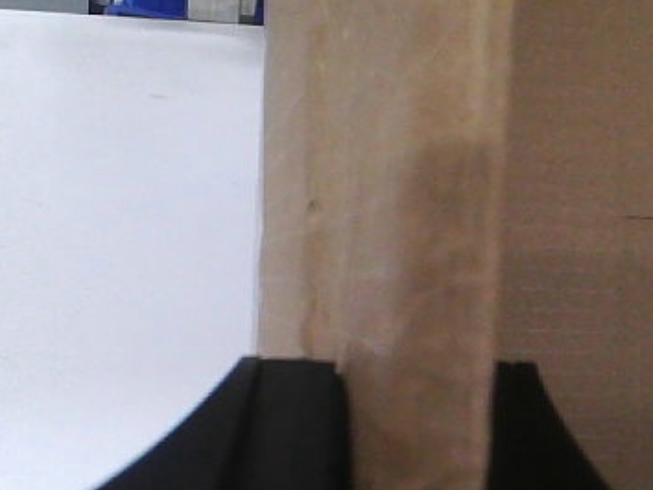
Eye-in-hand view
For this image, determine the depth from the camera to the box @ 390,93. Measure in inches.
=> 3.7 in
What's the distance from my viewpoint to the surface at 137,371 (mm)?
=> 565 mm
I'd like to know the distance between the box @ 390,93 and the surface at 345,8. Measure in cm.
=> 3.5 cm
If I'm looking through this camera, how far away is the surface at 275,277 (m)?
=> 0.222 m
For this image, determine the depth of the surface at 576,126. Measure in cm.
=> 34.2 cm
